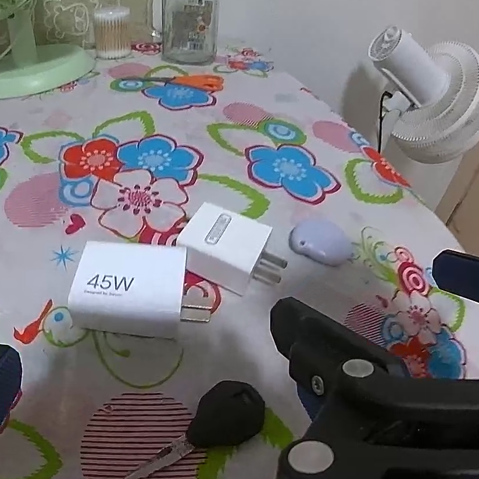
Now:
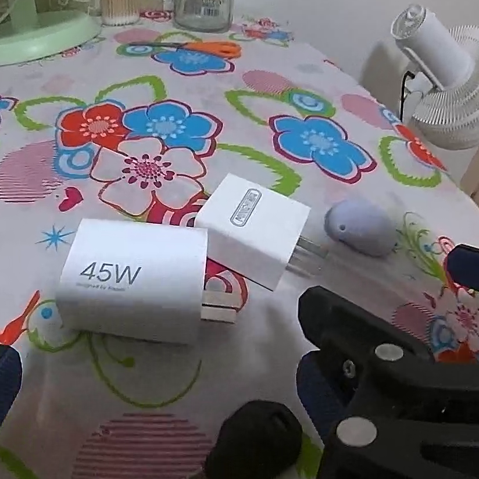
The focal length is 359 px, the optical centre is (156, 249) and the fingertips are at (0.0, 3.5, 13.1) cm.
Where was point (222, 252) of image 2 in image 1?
[198, 266]
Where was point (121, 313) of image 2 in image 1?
[119, 314]
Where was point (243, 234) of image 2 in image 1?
[215, 251]
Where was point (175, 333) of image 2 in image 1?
[162, 329]
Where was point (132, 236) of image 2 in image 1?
[127, 254]
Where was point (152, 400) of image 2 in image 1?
[144, 382]
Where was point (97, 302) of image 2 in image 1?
[101, 306]
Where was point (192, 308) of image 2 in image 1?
[174, 310]
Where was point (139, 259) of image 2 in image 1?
[133, 271]
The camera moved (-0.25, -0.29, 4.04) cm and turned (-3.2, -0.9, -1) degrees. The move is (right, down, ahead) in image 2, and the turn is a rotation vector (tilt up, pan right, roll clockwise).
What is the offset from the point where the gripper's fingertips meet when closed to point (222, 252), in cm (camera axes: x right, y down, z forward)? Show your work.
Same point in image 1: (198, 266)
Lens distortion: small
Corrected for the turn = (198, 266) rotated by (3.2, 0.9, 1) degrees = (204, 247)
Disparity in x = 204 − 222 = -18 px
Pixels from centre = 204 − 156 = 48 px
Depth = (focal length × move right − pixels from centre × move ahead) ÷ disparity = (359 × (-0.25) − 48 × 4.04) ÷ (-18) = (-89.75 − 193.92) ÷ (-18) = -283.67 ÷ (-18) = 15.8 cm
Right of the camera = (x − centre x) × depth ÷ focal length = (222 − 156) × 15.8 ÷ 359 = 2.9 cm
Down from the camera = (y − centre y) × depth ÷ focal length = (252 − 249) × 15.8 ÷ 359 = 0.1 cm
From the fingertips = (right, down, depth) − fingertips = (2.9, 0.1, 15.8) − (0.0, 3.5, 13.1) = (2.9, -3.4, 2.7) cm
Between the fingers? no
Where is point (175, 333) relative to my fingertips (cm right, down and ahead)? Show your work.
Same point in image 1: (162, 329)
Lens distortion: small
Corrected for the turn = (162, 329) rotated by (3.2, 0.9, 1) degrees = (166, 308)
Disparity in y = 308 − 333 = -25 px
Pixels from centre = 308 − 249 = 59 px
Depth = (focal length × move down − pixels from centre × move ahead) ÷ disparity = (359 × (-0.29) − 59 × 4.04) ÷ (-25) = (-104.11 − 238.36) ÷ (-25) = -342.47 ÷ (-25) = 13.7 cm
Right of the camera = (x − centre x) × depth ÷ focal length = (175 − 156) × 13.7 ÷ 359 = 0.7 cm
Down from the camera = (y − centre y) × depth ÷ focal length = (333 − 249) × 13.7 ÷ 359 = 3.2 cm
From the fingertips = (right, down, depth) − fingertips = (0.7, 3.2, 13.7) − (0.0, 3.5, 13.1) = (0.7, -0.3, 0.6) cm
Between the fingers? maybe
